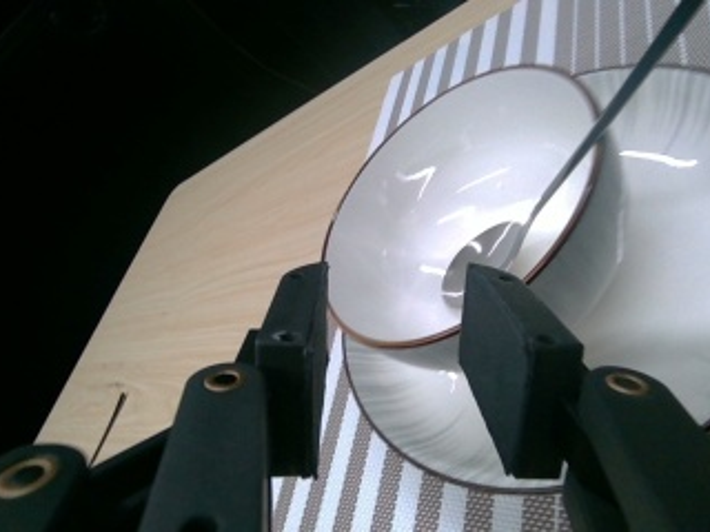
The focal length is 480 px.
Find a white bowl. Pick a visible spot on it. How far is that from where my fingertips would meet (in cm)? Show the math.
Where the fingertips would meet: pixel (385, 293), depth ≈ 11.2 cm
White bowl: pixel (458, 174), depth ≈ 21.0 cm
Ahead = object depth − fingertip depth = 21.0 − 11.2 = 9.8 cm
Right of the fingertips ≈ 3.9 cm
Down from the fingertips ≈ -4.7 cm
Distance = √(ahead² + right² + down²) = √(9.8² + 3.9² + (-4.7)²) = 11.5 cm
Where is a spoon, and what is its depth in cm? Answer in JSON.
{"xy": [509, 229], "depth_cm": 19.2}
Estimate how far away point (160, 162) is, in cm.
138.4
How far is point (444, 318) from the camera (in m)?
0.203
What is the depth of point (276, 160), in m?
0.525
